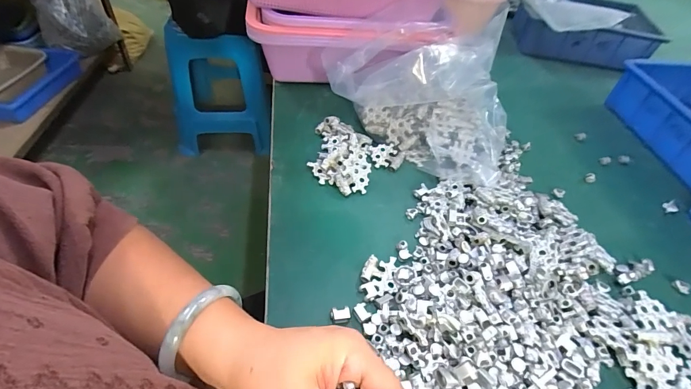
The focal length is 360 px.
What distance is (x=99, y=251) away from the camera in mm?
259

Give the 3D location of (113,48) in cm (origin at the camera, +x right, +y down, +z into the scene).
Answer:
(-102.5, -64.6, 159.2)

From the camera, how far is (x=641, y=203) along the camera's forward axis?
1.449 feet

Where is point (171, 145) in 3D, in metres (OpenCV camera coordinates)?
(-0.673, -0.190, 1.394)

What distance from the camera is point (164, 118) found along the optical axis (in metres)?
1.474

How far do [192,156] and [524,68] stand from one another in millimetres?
1161

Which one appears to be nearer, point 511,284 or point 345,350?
point 345,350

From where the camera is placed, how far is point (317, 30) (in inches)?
18.13

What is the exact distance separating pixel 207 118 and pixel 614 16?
3.941 ft

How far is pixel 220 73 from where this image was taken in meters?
1.464

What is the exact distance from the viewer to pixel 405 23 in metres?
0.459

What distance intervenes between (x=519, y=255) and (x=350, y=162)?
20.0cm

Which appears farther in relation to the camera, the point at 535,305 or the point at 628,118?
the point at 628,118

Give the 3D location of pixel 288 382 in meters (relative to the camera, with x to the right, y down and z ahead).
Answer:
(-0.030, 0.099, 0.189)

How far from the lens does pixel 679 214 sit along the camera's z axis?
1.399 ft

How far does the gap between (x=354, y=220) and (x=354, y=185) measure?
45 mm

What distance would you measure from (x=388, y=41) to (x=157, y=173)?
3.946 ft

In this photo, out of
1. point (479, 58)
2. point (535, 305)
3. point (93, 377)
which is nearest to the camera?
point (93, 377)

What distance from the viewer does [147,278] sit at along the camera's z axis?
255 mm

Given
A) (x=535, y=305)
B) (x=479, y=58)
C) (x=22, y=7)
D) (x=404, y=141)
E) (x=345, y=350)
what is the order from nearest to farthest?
(x=345, y=350) → (x=535, y=305) → (x=479, y=58) → (x=404, y=141) → (x=22, y=7)

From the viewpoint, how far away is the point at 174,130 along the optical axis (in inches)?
55.15

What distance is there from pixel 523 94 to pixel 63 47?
153.2 cm

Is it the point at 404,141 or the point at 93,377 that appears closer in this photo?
the point at 93,377
